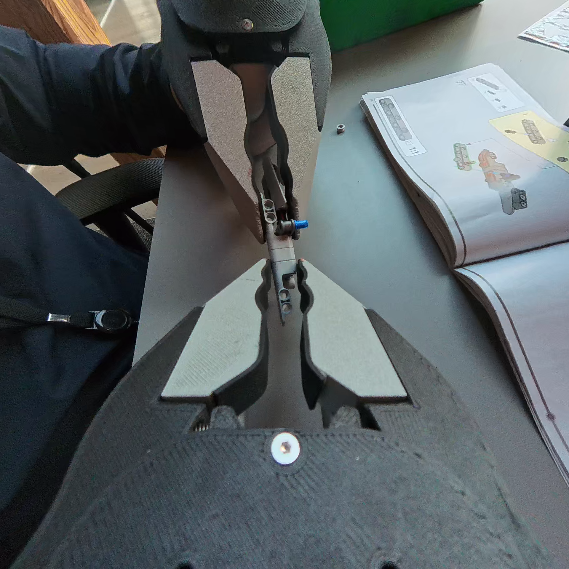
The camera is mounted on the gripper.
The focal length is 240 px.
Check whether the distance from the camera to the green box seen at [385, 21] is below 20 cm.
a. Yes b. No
b
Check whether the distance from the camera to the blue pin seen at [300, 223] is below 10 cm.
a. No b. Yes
a
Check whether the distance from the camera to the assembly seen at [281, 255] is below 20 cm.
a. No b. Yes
b
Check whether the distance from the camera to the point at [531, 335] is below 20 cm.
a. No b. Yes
b
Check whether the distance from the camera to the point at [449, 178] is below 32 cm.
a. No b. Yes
b
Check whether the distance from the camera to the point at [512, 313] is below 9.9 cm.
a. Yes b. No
b
